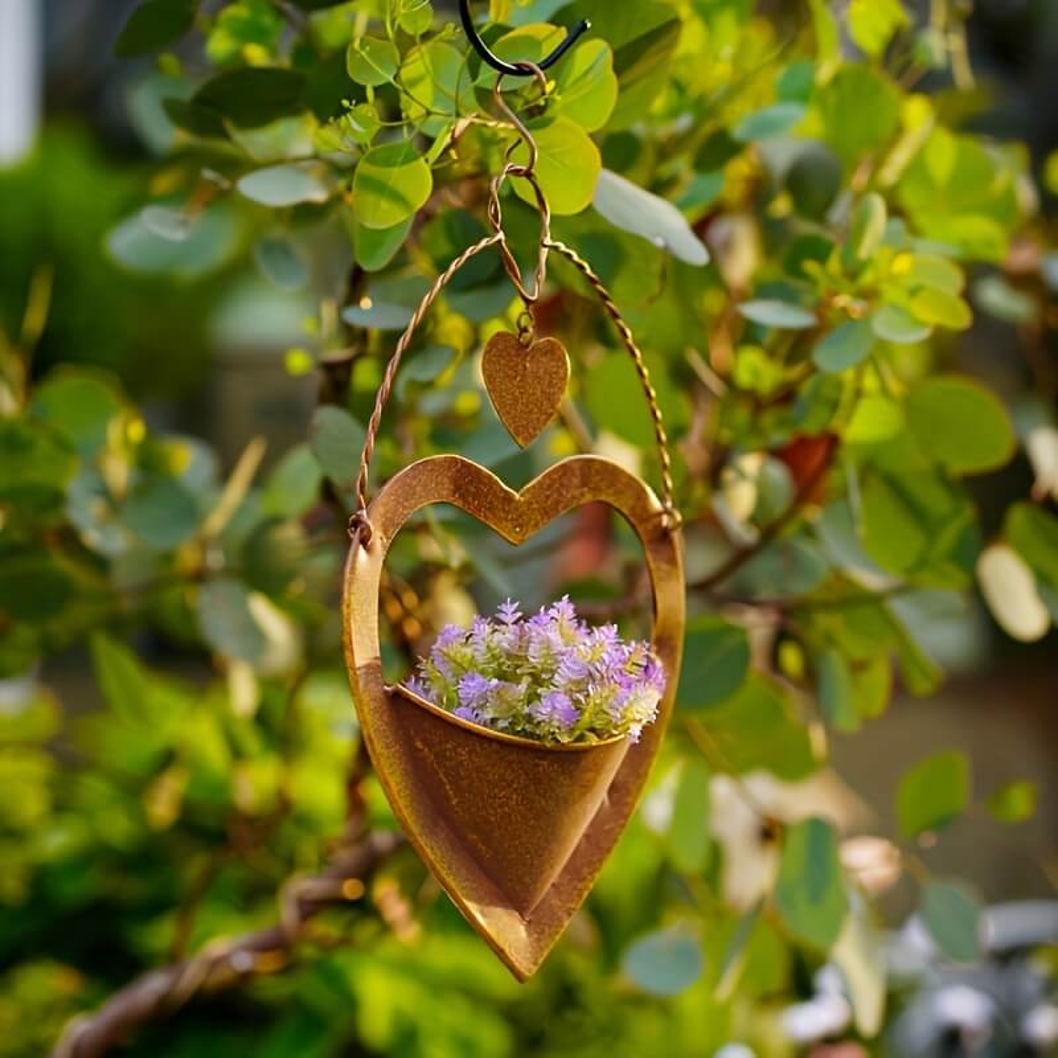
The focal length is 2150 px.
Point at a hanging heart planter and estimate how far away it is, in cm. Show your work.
Pixel: (468, 767)
Opposite edges: (508, 966), (515, 119)
Size in pixels = sqrt((515 - 508)^2 + (966 - 119)^2) = 847 px
Physical size ≈ 38.0 cm
Depth = focal length * physical size / size in pixels = 2150 * 38.0 / 847 = 96.5 cm
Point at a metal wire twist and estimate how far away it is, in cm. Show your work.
Pixel: (392, 377)
Opposite edges: (349, 528), (495, 232)
Size in pixels = sqrt((495 - 349)^2 + (528 - 232)^2) = 330 px
Physical size ≈ 14.4 cm
Depth = focal length * physical size / size in pixels = 2150 * 14.4 / 330 = 93.8 cm
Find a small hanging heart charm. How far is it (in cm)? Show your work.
Pixel: (525, 382)
Opposite edges: (516, 336), (530, 443)
Size in pixels = sqrt((530 - 516)^2 + (443 - 336)^2) = 108 px
Physical size ≈ 5.0 cm
Depth = focal length * physical size / size in pixels = 2150 * 5.0 / 108 = 99.5 cm
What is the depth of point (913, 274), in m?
1.187
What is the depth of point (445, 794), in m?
0.952
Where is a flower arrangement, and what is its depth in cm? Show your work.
Pixel: (544, 676)
Opposite edges: (419, 663), (663, 689)
Size in pixels = sqrt((663 - 419)^2 + (689 - 663)^2) = 245 px
Physical size ≈ 11.0 cm
Depth = focal length * physical size / size in pixels = 2150 * 11.0 / 245 = 96.5 cm
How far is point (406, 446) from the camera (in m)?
1.269
